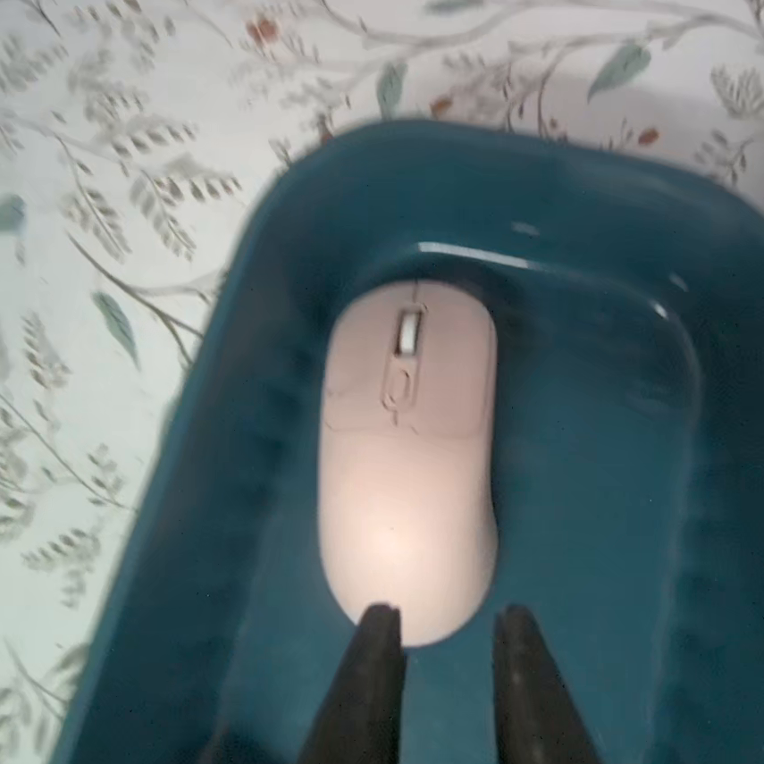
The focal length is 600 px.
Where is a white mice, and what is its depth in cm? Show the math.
Location: (409, 377)
Edge pixels: (319, 463), (489, 463)
Apparent span = 489 − 319 = 170 px
Actual span ≈ 5.5 cm
Depth = focal length × actual span / apparent span = 600 × 5.5 / 170 = 19.4 cm
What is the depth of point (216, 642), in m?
0.197
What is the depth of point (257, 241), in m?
0.185
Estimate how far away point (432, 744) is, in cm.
20.0
